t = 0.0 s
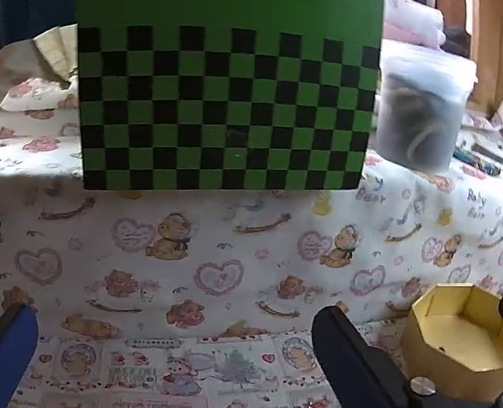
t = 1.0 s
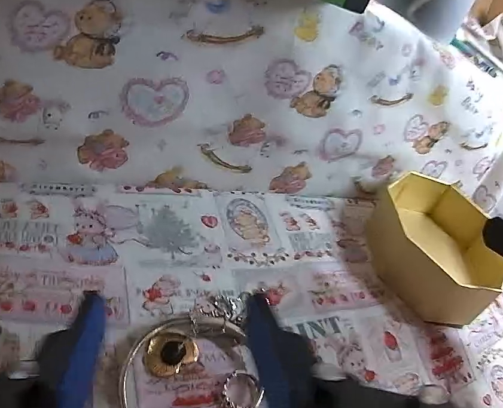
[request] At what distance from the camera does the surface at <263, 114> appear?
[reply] 0.212 m
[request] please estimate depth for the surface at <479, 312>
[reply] 0.224 m
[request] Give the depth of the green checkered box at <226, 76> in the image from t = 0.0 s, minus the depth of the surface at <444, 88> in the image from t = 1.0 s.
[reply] -0.055 m
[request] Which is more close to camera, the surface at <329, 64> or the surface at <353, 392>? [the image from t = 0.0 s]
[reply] the surface at <353, 392>
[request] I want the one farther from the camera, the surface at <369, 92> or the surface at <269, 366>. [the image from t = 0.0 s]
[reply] the surface at <269, 366>
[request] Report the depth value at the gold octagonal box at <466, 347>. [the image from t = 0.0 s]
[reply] 0.289 m
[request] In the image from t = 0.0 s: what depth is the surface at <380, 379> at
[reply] 0.077 m
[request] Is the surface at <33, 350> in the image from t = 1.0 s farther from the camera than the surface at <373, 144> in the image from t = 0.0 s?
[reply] no
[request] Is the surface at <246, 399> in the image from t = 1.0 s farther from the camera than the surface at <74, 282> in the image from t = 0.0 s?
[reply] no
